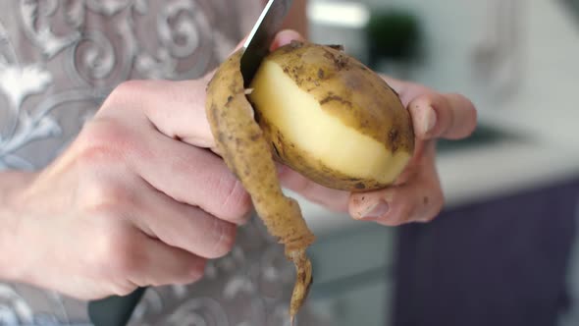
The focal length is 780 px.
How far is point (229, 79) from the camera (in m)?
0.362
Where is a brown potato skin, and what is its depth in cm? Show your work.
Location: (258, 170)
Edges: (217, 70), (307, 294)
Apparent size = sqrt((307 - 217)**2 + (294 - 70)**2) = 241 px
Real size ~ 11.0 cm
Distance from the camera = focal length * real size / apparent size = 780 * 11.0 / 241 = 35.6 cm
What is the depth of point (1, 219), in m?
0.432
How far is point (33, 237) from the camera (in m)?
0.422
